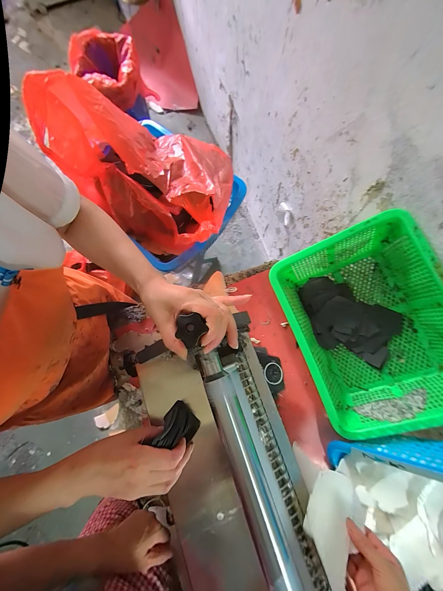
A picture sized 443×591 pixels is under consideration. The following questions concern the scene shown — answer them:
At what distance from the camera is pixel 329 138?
0.56m

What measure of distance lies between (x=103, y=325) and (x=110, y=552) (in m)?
0.37

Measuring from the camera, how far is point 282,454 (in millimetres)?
384

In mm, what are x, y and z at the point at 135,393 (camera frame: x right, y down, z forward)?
(-204, 232, 543)

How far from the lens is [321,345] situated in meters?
0.58

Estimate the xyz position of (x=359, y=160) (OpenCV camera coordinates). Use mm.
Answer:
(304, -297, 507)

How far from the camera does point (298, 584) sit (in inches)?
11.21

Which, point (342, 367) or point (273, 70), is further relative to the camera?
point (273, 70)

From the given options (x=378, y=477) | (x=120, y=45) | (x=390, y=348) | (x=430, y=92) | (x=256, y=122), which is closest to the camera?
(x=430, y=92)

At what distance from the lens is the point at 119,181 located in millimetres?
627

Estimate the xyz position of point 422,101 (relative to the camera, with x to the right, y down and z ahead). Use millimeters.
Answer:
(312, -300, 355)

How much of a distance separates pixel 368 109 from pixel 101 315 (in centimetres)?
66.3

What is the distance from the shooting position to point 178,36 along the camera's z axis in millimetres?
1044

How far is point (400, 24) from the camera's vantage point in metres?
0.32

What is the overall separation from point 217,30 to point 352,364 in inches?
44.71

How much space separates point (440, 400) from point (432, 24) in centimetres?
58.4

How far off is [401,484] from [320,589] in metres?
0.22

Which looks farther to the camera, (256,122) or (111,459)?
(256,122)

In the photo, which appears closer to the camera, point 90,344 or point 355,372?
point 90,344

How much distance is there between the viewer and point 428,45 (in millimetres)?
320

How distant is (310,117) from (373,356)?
0.61 m

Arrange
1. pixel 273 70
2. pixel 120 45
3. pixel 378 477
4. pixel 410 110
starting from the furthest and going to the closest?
1. pixel 120 45
2. pixel 273 70
3. pixel 378 477
4. pixel 410 110

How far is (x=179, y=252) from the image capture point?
27.65 inches
